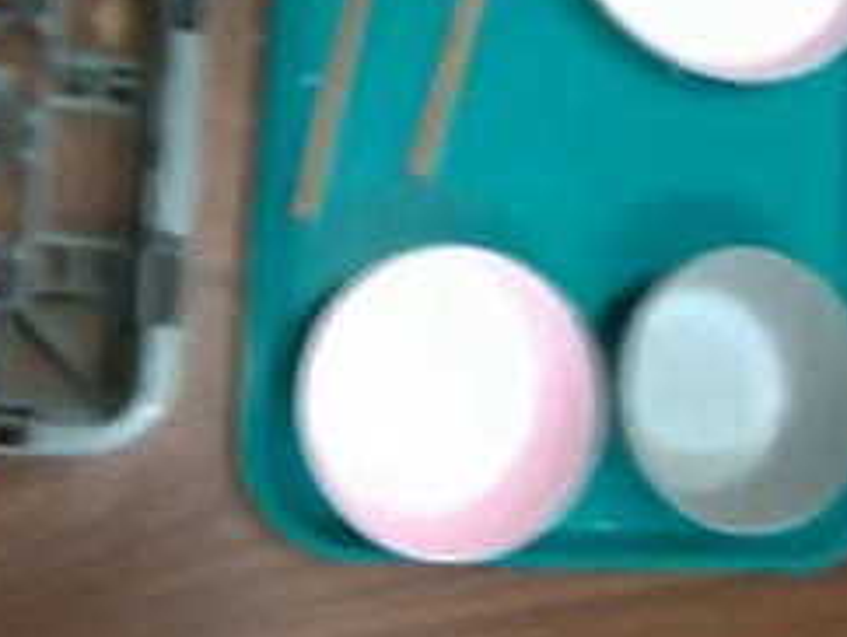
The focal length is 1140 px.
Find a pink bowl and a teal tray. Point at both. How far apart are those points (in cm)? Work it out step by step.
Pink bowl: pixel (449, 365), depth ~ 46.3 cm
Teal tray: pixel (621, 166), depth ~ 52.3 cm
Gap in the image plane ~ 11.7 cm
Depth gap = 52.3 - 46.3 = 6.0 cm
Total distance = sqrt(gap in the image plane**2 + depth gap**2) = sqrt(11.7**2 + 6.0**2) = 13.1 cm
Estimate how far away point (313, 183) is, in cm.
47.3
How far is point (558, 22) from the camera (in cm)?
52.0
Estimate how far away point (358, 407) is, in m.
0.44
